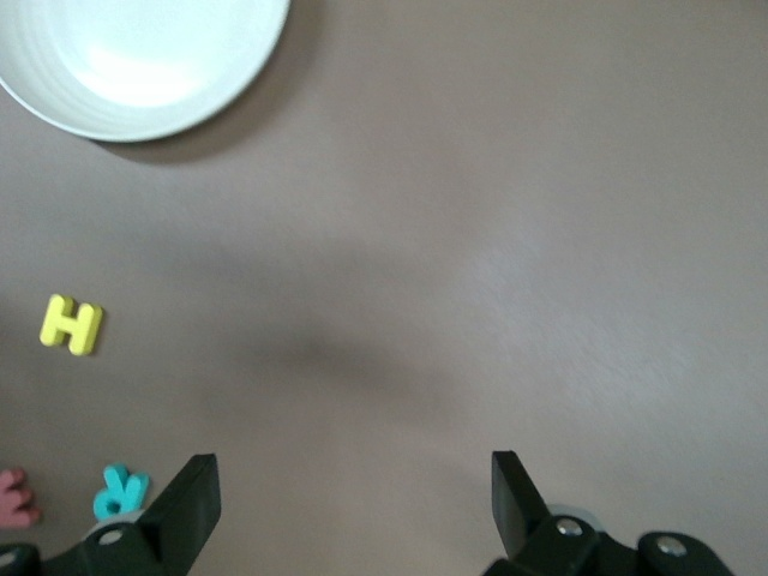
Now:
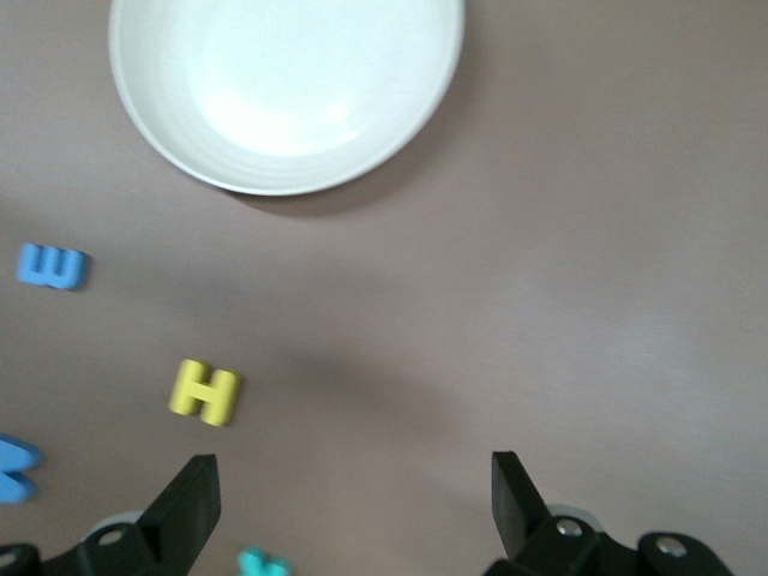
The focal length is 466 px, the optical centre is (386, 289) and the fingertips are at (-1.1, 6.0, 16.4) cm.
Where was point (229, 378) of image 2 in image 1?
[90, 310]
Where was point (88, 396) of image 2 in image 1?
out of view
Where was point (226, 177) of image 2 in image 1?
[87, 125]
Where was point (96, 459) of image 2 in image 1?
out of view
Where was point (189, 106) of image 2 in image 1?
[53, 56]
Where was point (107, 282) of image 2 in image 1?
out of view
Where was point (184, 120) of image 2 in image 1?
[48, 70]
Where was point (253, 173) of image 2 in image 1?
[114, 122]
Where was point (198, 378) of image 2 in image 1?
[66, 312]
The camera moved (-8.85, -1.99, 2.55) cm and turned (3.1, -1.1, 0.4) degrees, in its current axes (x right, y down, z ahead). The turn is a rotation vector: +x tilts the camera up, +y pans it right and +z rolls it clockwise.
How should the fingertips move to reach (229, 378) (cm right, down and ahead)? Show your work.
In image 1: (90, 310)
Lens distortion: small
Without the rotation = (90, 310) rotated by (-3.1, 1.1, -0.4) degrees = (101, 337)
Shift in x = 101 - 229 = -128 px
Pixels from centre = 101 - 386 = -285 px
Depth = (focal length * move right - pixels from centre * move ahead) / shift = (466 * (-8.85) - (-285) * 2.55) / (-128) = (-4124.1 - (-726.75)) / (-128) = -3397.35 / (-128) = 26.5 cm
Right of the camera = (x - centre x) * depth / focal length = (229 - 386) * 26.5 / 466 = -8.9 cm
Down from the camera = (y - centre y) * depth / focal length = (378 - 289) * 26.5 / 466 = 5.1 cm
Offset = (right, down, depth) - fingertips = (-8.9, 5.1, 26.5) - (-1.1, 6.0, 16.4) = (-7.8, -0.9, 10.1) cm
Between the fingers? no
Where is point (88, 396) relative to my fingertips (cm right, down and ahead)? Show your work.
In image 1: out of view, so can't triangulate
Estimated depth: about 27.9 cm
Right of the camera: about -18.1 cm
Down from the camera: about 6.5 cm
Offset = (right, down, depth) - fingertips = (-18.1, 6.5, 27.9) - (-1.1, 6.0, 16.4) = (-17.0, 0.5, 11.5) cm
Between the fingers? no
